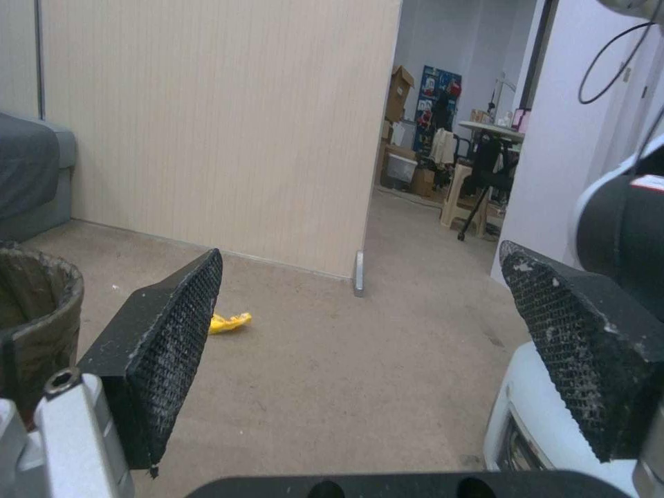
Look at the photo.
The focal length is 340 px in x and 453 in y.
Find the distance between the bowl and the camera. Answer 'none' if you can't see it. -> none
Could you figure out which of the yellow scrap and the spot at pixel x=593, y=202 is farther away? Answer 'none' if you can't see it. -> the yellow scrap
